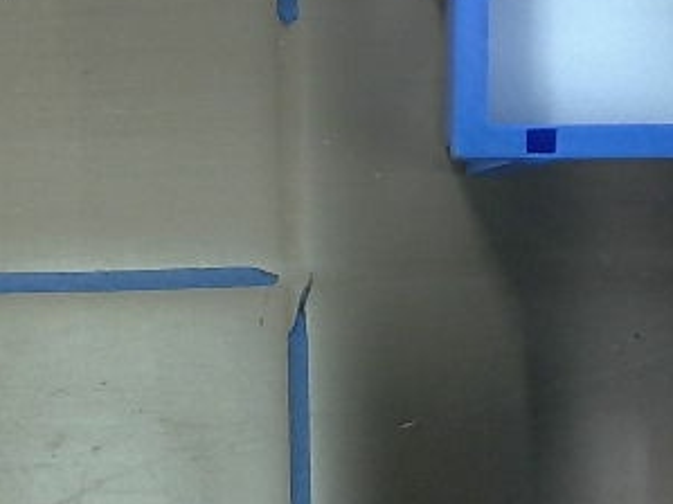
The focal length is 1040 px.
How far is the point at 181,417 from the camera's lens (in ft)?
1.658

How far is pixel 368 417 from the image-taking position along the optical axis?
1.659 ft

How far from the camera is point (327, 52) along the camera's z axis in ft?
1.638

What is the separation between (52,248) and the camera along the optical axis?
1.649ft

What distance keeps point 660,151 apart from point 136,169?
0.248m

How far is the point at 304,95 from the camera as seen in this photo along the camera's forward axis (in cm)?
50.0

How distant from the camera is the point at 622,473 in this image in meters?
0.507

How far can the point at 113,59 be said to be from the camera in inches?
19.65

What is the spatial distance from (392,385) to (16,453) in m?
0.189

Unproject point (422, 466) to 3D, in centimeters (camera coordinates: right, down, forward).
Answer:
(4.1, 10.4, 50.6)

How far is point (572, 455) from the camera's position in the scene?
506 millimetres

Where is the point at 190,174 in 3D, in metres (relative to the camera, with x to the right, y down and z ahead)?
(-0.071, -0.038, 0.501)

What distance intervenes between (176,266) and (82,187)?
0.060 m

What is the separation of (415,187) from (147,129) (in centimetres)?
13.2

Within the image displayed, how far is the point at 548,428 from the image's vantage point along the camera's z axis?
50.6 cm

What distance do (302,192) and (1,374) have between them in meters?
0.174

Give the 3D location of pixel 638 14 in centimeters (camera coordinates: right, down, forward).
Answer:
(13.4, -10.6, 47.8)

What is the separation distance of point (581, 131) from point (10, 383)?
30.3 cm
